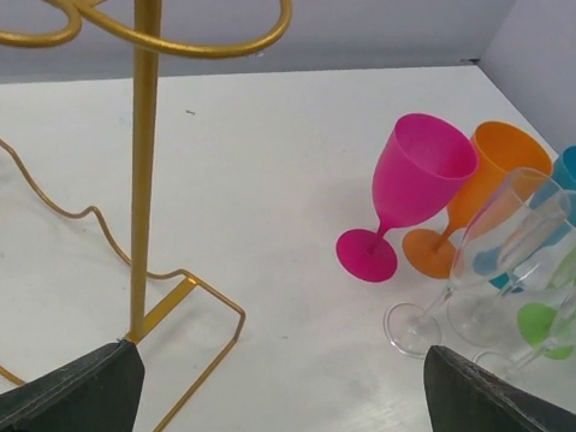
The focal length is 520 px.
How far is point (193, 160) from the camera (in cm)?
60.0
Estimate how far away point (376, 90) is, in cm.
79.0
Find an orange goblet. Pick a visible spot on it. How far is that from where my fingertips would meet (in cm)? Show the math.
Where the fingertips would meet: at (279, 352), depth: about 14.9 cm
Orange goblet: at (508, 147), depth: about 53.1 cm
Forward = object depth - fingertip depth = 53.1 - 14.9 = 38.2 cm
Right of the fingertips: about 22.1 cm
Down from the fingertips: about -16.7 cm
Total distance = sqrt(forward^2 + right^2 + down^2) = sqrt(38.2^2 + 22.1^2 + (-16.7)^2) = 47.2 cm
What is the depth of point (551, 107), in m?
0.891
